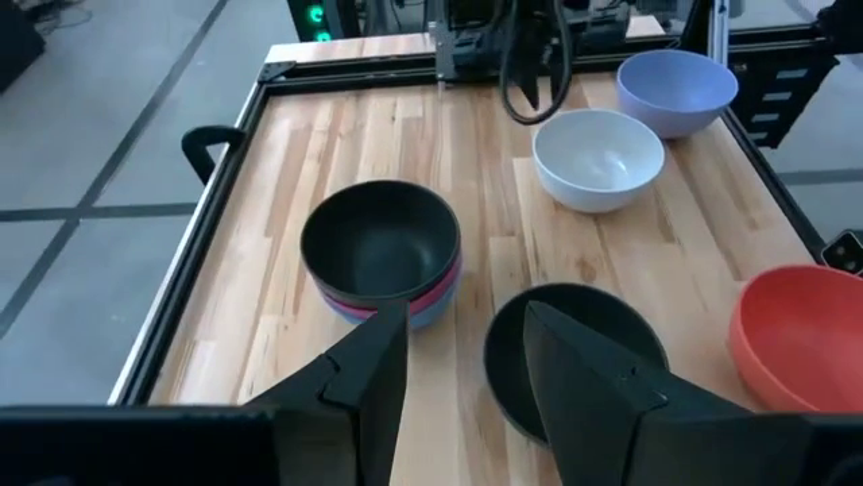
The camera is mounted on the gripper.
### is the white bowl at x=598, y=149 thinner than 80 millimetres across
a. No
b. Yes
a

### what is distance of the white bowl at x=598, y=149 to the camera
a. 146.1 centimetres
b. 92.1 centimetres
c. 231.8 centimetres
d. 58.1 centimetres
d

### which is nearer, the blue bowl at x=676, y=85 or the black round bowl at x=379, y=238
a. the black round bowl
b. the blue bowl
a

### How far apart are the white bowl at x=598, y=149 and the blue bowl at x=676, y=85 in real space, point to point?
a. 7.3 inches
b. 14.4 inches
a

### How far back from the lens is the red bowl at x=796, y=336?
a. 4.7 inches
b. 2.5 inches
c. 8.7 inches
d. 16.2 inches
d

